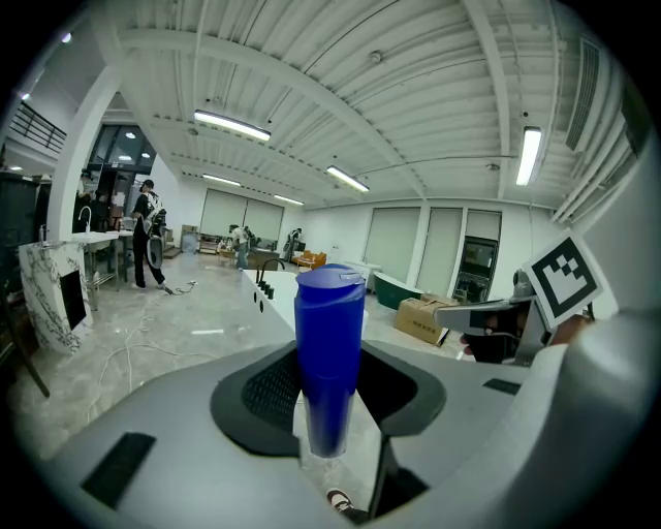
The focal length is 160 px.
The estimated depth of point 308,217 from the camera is 21.8 ft.
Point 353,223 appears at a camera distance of 16.8 ft.
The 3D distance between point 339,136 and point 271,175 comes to 9.3 ft.
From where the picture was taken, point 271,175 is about 13.6 ft away.
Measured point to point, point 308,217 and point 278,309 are 20.3 ft apart.
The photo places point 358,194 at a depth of 14.5 ft.
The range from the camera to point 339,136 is 7.0 ft.
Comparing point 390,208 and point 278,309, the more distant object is point 390,208.
